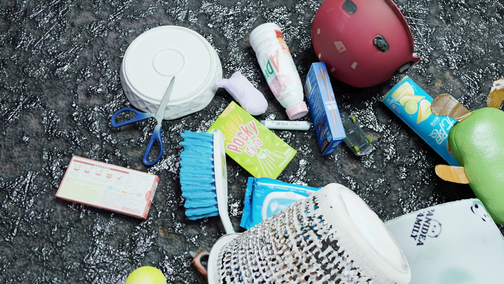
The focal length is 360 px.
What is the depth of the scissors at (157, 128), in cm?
66.2
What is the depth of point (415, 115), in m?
0.661
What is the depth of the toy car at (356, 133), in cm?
69.7
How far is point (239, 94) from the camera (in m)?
0.688
